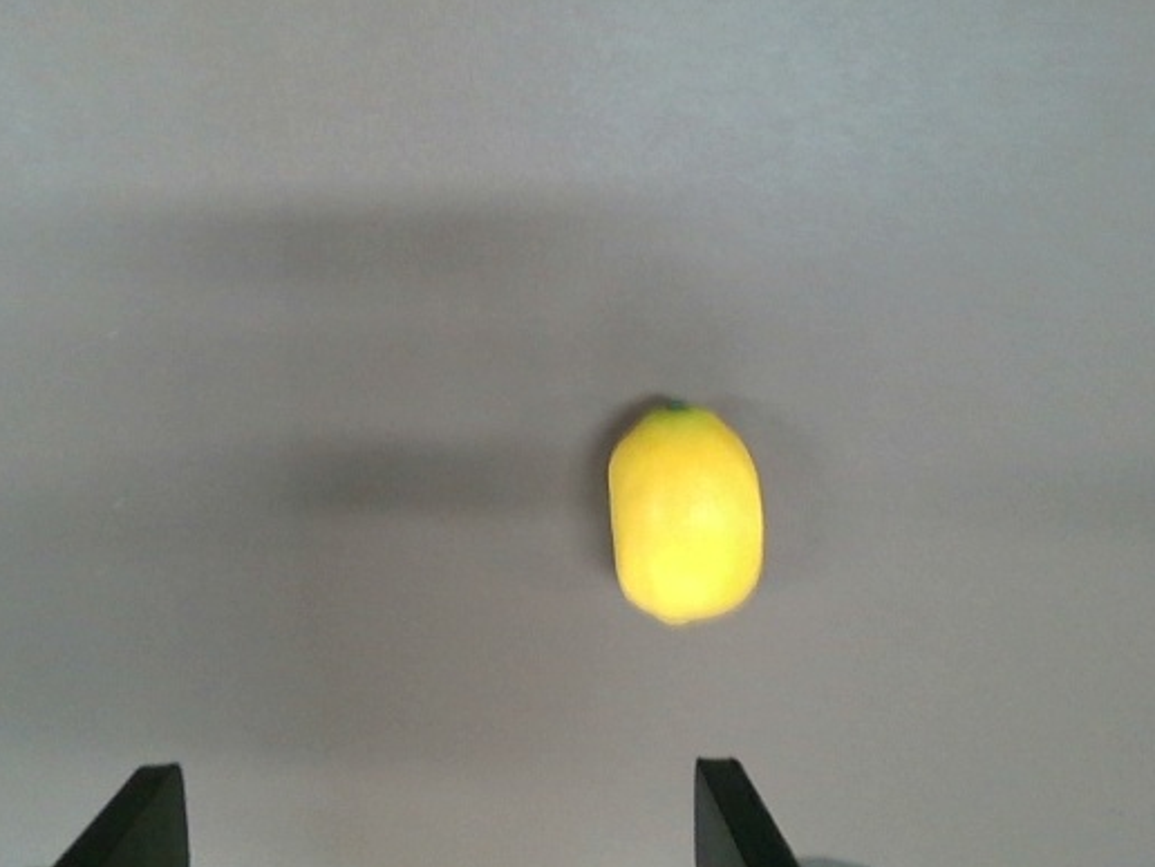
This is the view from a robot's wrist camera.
Operator: How wide does the lemon measure? No need to be exact.
Robot: ~6 centimeters.
Operator: how big is the lemon lengthwise
No need to be exact.
Robot: ~9 centimeters.
Operator: Please tell me the depth of the lemon as seen from the camera. No need to be exact.
Robot: ~32 centimeters.
